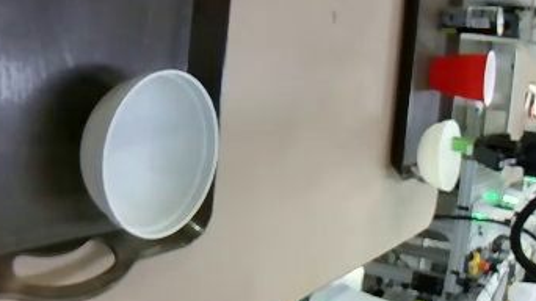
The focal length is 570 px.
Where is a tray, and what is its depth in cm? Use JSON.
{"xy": [2, 38], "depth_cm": 30.5}
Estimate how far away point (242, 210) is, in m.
0.561
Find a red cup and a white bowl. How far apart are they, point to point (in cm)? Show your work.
Red cup: pixel (464, 77), depth ≈ 96.6 cm
White bowl: pixel (151, 132), depth ≈ 40.8 cm
Offset across the image ≈ 44.1 cm
Depth offset = 96.6 - 40.8 = 55.8 cm
Straight-line distance = sqrt(offset across the image^2 + depth offset^2) = sqrt(44.1^2 + 55.8^2) = 71.1 cm
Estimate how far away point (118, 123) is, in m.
0.393
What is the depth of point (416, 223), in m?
1.130
